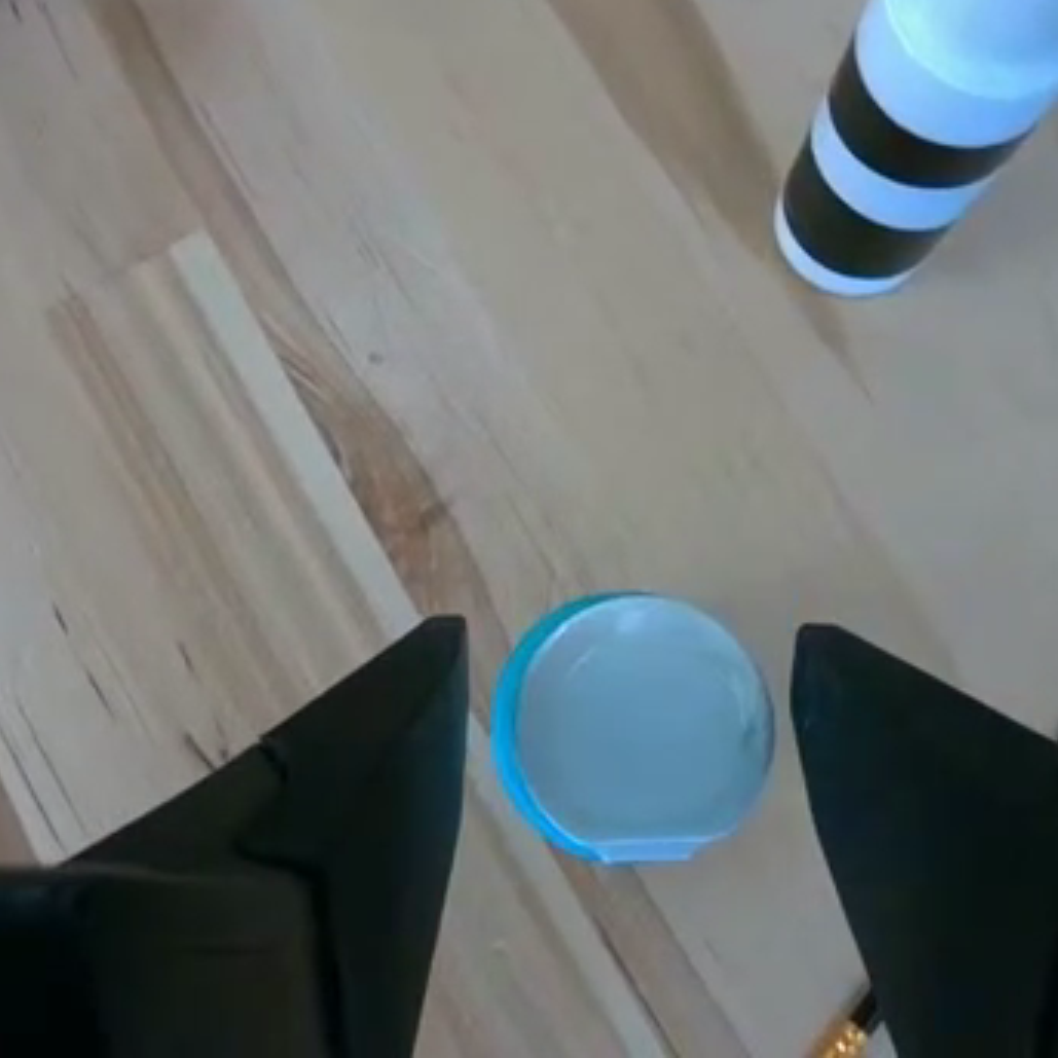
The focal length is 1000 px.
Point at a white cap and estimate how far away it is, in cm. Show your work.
Location: (627, 729)
Edge pixels: (491, 727), (772, 727)
Apparent size = 772 - 491 = 281 px
Physical size ≈ 2.9 cm
Distance from the camera = focal length · physical size / apparent size = 1000 · 2.9 / 281 = 10.3 cm
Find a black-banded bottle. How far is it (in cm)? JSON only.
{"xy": [929, 118], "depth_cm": 15.3}
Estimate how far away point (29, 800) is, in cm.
19.5
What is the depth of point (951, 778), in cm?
7.1
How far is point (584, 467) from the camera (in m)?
0.208
